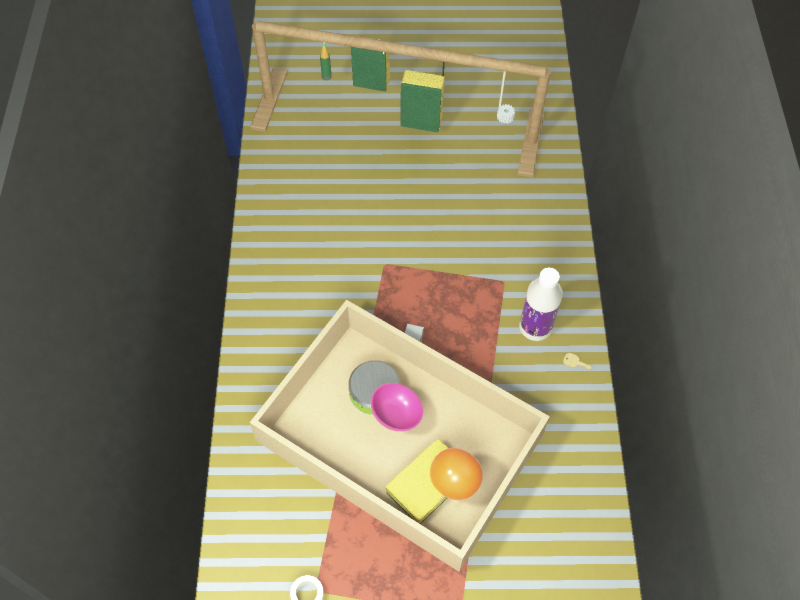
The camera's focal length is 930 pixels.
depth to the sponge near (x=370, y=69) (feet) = 5.6
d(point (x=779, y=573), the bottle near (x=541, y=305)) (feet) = 1.7
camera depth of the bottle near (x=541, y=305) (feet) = 4.9
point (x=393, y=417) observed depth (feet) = 4.8
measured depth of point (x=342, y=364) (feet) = 5.1
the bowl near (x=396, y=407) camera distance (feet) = 4.9
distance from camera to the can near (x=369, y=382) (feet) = 4.9
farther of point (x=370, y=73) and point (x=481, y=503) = point (x=370, y=73)
